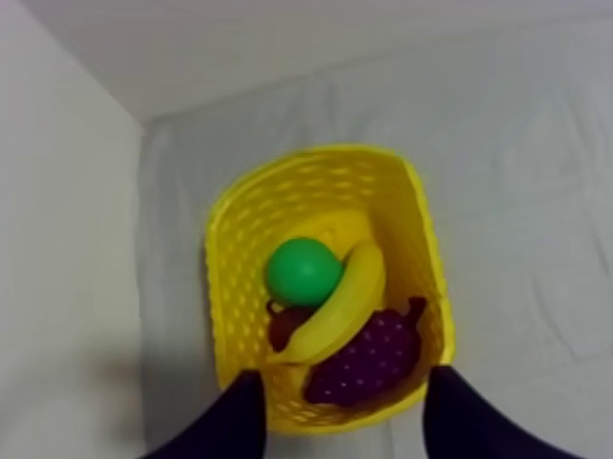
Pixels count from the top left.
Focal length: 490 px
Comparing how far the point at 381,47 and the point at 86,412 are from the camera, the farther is the point at 381,47.
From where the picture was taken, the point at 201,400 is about 48.6 cm away.
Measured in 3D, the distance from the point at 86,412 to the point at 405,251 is 33.6 cm.
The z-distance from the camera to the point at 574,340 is 40.8 cm.
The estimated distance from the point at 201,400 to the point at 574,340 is 38.0 cm.
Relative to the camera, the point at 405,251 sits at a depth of 42.9 cm.
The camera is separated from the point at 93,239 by 47.5 cm.
